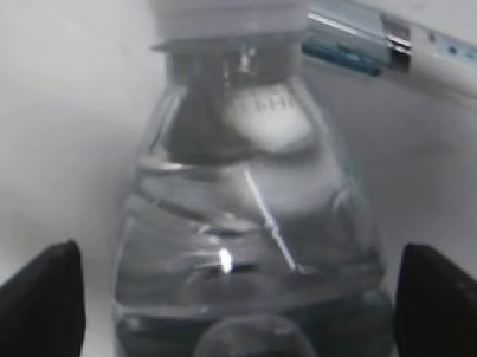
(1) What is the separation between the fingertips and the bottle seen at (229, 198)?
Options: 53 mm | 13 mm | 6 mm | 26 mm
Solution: 26 mm
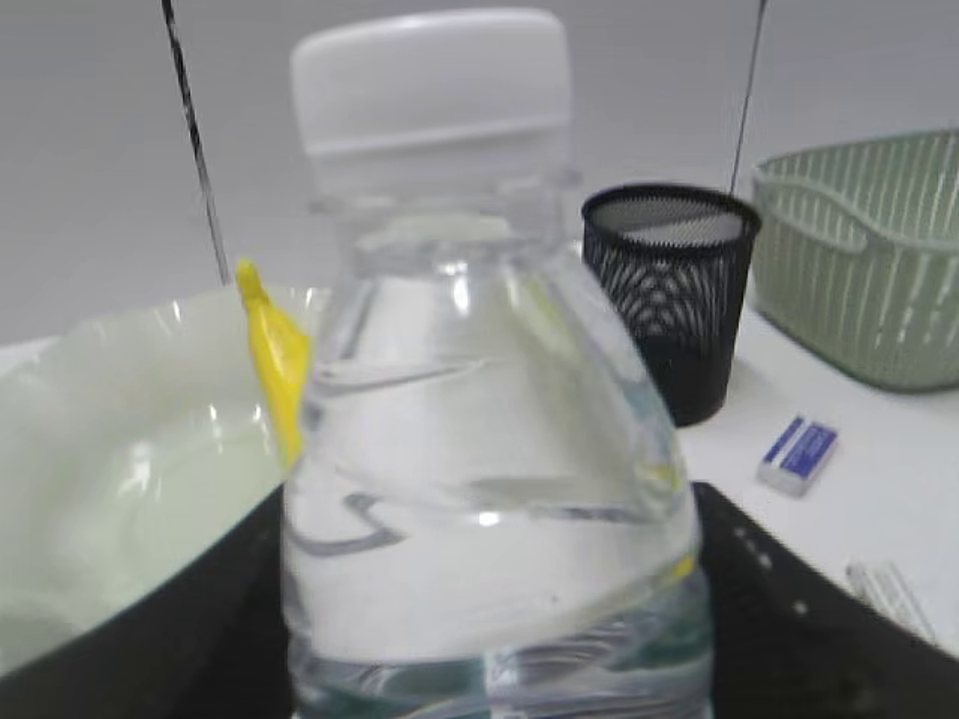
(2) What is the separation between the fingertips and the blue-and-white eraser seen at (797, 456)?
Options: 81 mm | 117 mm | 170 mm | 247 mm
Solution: 247 mm
